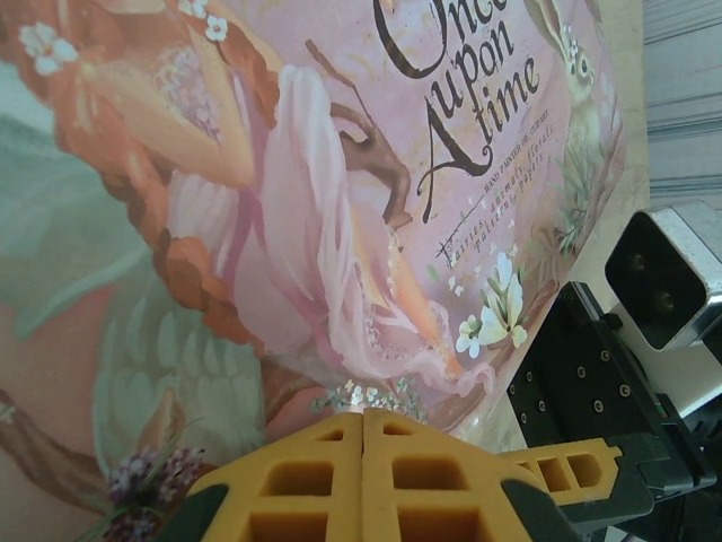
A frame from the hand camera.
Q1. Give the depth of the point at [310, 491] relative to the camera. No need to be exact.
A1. 7 cm

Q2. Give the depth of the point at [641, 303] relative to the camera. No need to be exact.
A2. 14 cm

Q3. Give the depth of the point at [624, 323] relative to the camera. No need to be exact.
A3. 16 cm

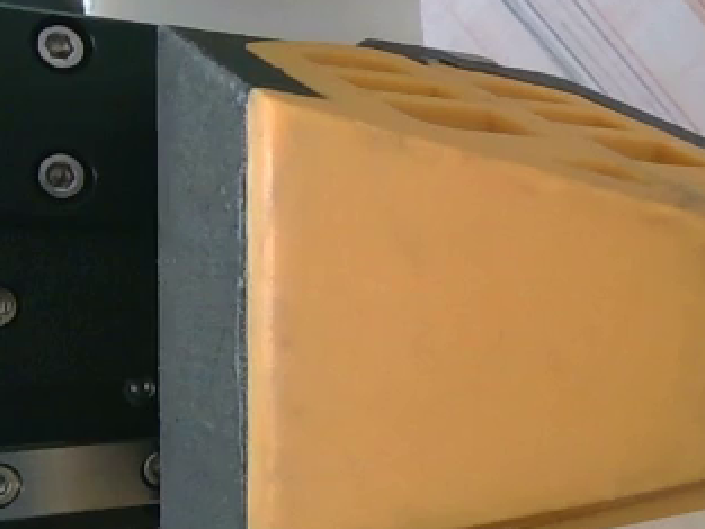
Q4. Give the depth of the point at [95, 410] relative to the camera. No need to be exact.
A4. 12 cm

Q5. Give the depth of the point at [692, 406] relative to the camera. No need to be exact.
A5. 5 cm

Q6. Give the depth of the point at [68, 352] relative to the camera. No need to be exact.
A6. 12 cm

